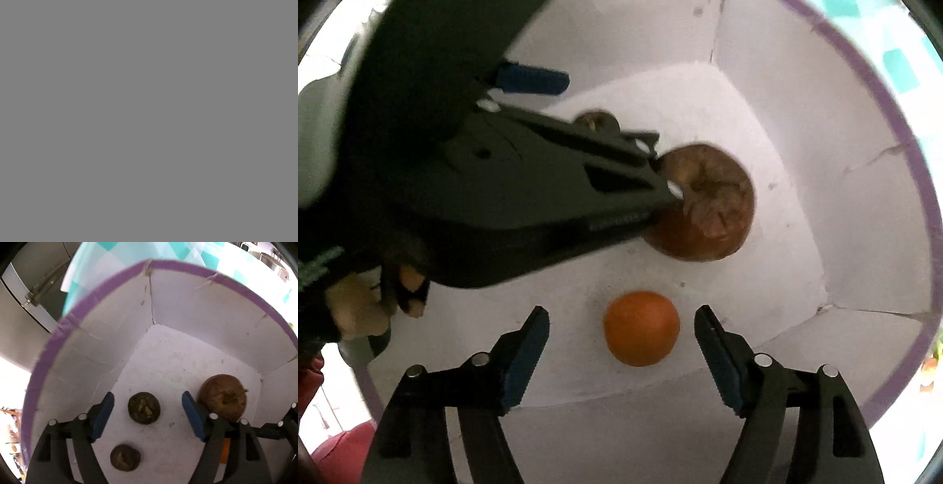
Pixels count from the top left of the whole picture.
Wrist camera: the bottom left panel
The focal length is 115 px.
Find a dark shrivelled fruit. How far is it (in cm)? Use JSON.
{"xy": [143, 410], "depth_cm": 12.4}
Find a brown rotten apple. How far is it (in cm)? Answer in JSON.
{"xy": [223, 396], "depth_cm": 9.1}
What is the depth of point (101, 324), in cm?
9.5
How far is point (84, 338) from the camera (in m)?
0.085
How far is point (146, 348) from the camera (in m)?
0.175
